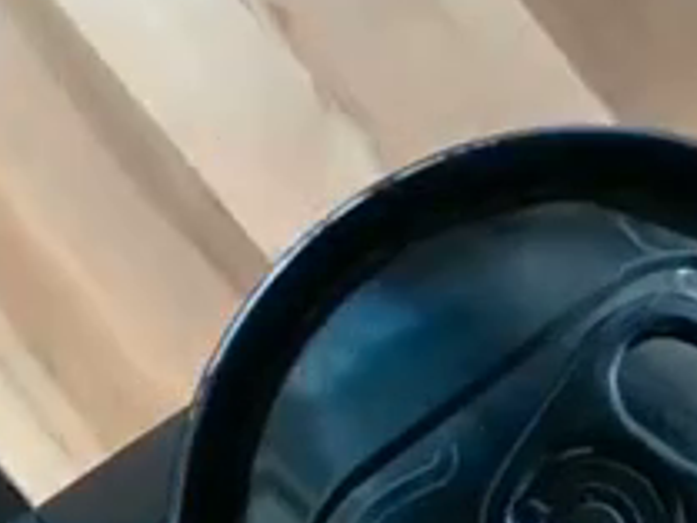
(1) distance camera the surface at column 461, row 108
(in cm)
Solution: about 25.5 cm
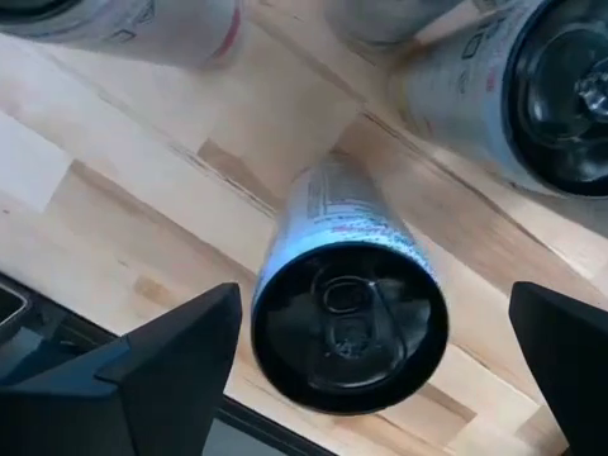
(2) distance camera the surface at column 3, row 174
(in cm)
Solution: about 26.0 cm
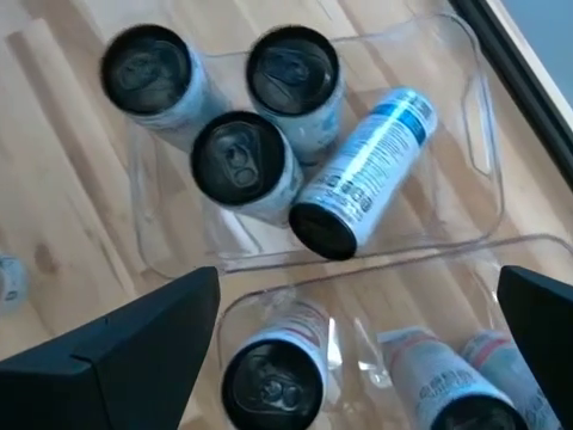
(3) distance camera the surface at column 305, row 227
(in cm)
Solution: about 27.1 cm
